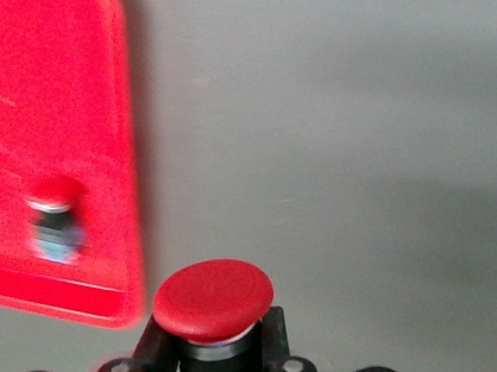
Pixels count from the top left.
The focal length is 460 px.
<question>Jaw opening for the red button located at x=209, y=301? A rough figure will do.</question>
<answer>0.03 metres</answer>
